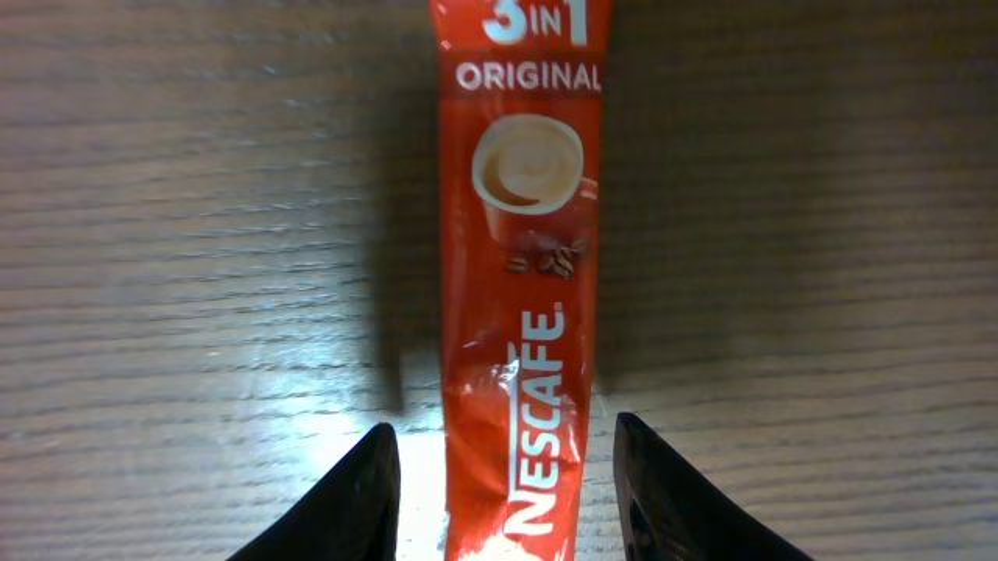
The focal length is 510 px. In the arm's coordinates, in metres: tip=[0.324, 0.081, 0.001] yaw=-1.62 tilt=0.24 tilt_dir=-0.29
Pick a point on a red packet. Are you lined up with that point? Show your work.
Red packet: pixel (521, 45)
Spot straight below the gripper: (493, 464)
Error right in the image: about 0.004 m
Error up in the image: about 0.072 m
Image right, in the arm's axes = (cos(yaw), sin(yaw)) = (cos(-1.62), sin(-1.62)) = (-0.049, -0.999)
Image up, in the arm's axes = (-sin(yaw), cos(yaw)) = (0.999, -0.049)
Move = error right * image right + error up * image up = 0.004 * (-0.049, -0.999) + 0.072 * (0.999, -0.049) = (0.072, -0.008) m
Target = tip + move = (0.324, 0.081) + (0.072, -0.008) = (0.396, 0.073) m
Distance to move = sqrt(0.072^2 + (-0.008)^2) = 0.072 m
Lined up (within 0.02 m)? 0.072 >= 0.02, so no
